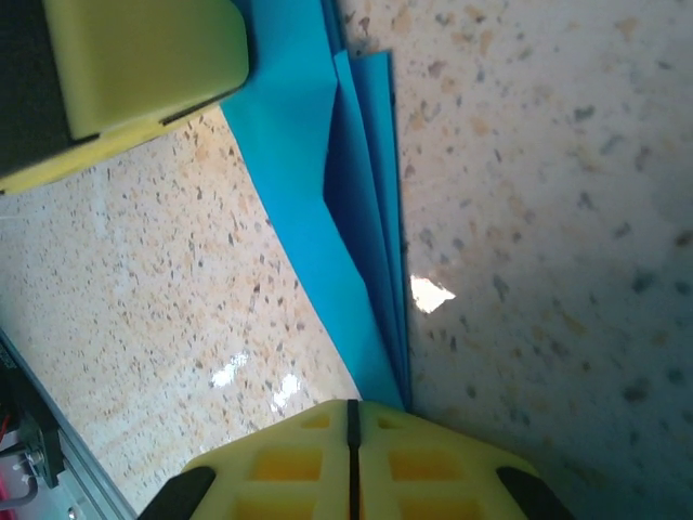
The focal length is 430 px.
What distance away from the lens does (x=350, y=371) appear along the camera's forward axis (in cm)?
9.2

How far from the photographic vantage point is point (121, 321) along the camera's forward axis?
0.18m

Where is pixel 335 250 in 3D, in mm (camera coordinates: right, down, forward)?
(-3, -3, 88)

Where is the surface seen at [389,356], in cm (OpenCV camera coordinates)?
(0.8, 1.8, 8.5)

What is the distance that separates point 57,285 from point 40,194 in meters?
0.05

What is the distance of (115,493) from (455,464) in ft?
0.86

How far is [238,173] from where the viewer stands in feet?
0.35

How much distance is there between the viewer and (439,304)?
77 millimetres

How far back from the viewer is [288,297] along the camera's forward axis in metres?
0.10

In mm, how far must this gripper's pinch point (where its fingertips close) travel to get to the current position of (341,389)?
9

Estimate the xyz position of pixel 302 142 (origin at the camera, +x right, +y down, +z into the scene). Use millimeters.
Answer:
(-9, -25, 87)

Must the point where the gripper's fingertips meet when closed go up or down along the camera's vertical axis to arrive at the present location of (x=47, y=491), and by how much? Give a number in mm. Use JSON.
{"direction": "down", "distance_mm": 164}

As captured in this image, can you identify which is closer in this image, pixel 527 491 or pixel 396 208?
pixel 527 491

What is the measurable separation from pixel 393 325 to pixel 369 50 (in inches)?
1.99

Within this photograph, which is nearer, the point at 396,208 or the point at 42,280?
the point at 396,208

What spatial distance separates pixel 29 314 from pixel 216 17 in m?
0.29

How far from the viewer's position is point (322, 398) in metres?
0.10

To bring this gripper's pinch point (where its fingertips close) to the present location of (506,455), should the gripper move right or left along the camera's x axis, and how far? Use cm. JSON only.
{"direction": "right", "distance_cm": 2.3}

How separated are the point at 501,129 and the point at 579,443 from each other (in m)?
0.05

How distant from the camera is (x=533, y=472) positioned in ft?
0.20

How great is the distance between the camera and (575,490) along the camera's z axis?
0.225 ft

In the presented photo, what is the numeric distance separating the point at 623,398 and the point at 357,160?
57 millimetres

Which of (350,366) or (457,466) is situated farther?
(350,366)

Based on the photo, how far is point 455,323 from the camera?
7.6 centimetres

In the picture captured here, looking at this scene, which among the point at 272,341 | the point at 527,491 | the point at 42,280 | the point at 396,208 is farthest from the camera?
the point at 42,280

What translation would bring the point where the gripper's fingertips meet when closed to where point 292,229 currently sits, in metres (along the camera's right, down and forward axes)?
(-0.014, -0.042, 0.002)

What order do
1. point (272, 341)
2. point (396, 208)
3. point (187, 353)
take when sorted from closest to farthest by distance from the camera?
point (396, 208), point (272, 341), point (187, 353)
